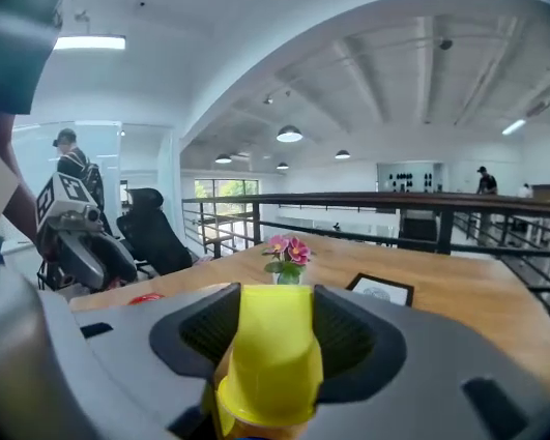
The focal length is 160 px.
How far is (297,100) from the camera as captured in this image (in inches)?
125.37

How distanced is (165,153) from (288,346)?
3.58 metres

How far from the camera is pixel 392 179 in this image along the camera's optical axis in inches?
187.14

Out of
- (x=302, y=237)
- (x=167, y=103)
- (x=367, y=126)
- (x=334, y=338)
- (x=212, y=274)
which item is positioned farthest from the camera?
(x=367, y=126)

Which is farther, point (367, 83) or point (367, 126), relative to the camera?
point (367, 126)

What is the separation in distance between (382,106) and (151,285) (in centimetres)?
529.6

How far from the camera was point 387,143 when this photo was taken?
411.0 cm

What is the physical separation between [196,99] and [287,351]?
2998 mm

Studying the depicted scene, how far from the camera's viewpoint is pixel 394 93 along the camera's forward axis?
249.7 cm

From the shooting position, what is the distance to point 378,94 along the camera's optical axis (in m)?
2.68

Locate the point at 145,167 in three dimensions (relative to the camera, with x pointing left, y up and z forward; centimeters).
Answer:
(285.7, 112.7, 274.7)

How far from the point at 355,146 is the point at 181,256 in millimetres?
5992

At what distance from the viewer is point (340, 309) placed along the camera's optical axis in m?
0.07

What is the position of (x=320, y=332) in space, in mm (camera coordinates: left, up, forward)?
(-26, -66, 79)

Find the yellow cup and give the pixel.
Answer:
(272, 362)

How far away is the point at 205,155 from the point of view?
193.02 inches

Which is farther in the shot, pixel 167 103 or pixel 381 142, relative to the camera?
pixel 381 142

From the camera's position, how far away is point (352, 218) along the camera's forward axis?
207.19 inches
